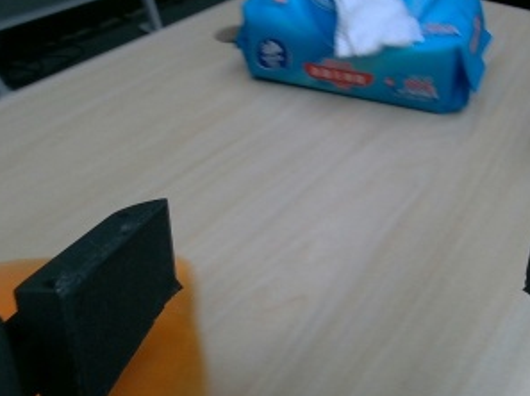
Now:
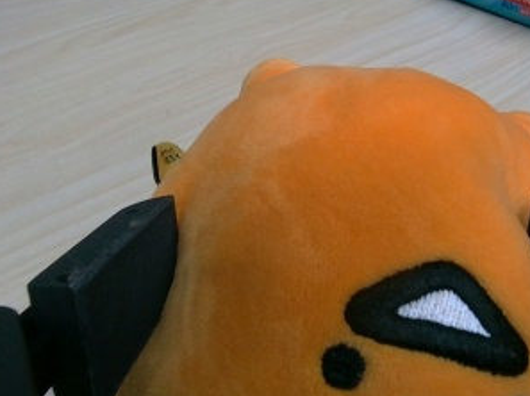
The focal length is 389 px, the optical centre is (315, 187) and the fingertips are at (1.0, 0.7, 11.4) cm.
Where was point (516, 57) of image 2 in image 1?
[339, 128]
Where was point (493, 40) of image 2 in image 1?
[321, 113]
